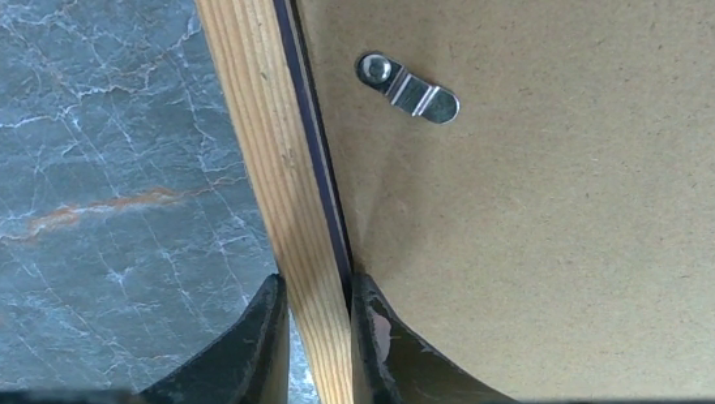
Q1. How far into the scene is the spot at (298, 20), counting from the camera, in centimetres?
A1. 12.0 centimetres.

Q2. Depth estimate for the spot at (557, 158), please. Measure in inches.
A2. 5.1 inches.

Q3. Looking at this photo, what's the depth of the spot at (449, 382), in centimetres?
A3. 7.9 centimetres.

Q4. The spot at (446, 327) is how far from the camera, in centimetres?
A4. 16.5 centimetres.

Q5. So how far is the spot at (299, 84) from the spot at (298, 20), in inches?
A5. 0.5 inches.

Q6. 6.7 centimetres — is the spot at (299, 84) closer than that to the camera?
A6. No.

